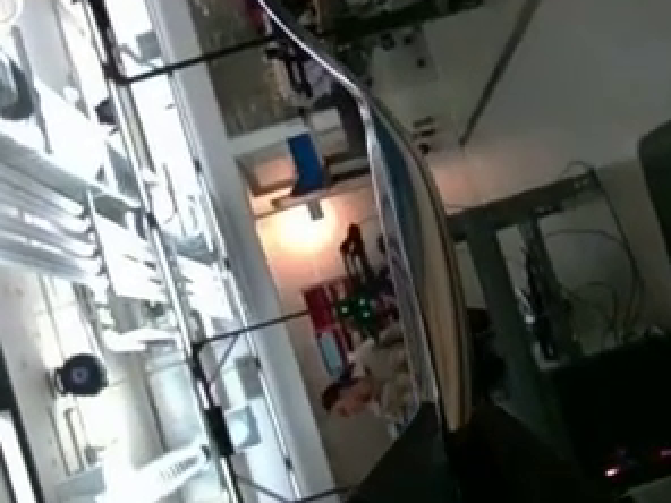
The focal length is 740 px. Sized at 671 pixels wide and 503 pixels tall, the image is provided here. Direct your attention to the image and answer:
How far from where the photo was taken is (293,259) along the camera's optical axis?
4.17 meters

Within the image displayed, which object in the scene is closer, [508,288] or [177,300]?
[508,288]

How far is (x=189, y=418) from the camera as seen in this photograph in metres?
4.23

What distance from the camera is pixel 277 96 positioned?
426.0 cm

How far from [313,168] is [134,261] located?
45.54 inches

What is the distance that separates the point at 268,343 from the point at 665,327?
229.3 centimetres

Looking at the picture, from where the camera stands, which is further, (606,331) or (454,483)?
(606,331)

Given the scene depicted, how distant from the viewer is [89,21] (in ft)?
14.48

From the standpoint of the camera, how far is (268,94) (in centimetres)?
427.0

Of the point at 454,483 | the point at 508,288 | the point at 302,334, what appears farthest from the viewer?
the point at 302,334

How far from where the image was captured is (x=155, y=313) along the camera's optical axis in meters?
4.30

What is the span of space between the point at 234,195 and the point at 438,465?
4.25 meters

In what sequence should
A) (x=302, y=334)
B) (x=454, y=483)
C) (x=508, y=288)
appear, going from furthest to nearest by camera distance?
(x=302, y=334) > (x=508, y=288) > (x=454, y=483)

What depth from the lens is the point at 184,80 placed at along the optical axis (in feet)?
14.33

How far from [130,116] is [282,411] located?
190.5 cm

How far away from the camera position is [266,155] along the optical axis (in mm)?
4254

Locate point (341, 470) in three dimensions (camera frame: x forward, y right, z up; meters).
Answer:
(4.066, 0.034, -1.233)

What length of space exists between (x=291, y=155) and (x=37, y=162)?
1.31 meters

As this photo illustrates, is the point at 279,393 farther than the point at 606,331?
Yes

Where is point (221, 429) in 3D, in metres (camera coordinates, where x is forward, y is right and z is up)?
(4.201, -0.649, -1.021)

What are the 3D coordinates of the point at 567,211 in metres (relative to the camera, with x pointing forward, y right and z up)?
(3.111, 1.002, 0.170)

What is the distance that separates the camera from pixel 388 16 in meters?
3.70

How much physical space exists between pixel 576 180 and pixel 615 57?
2.339 ft
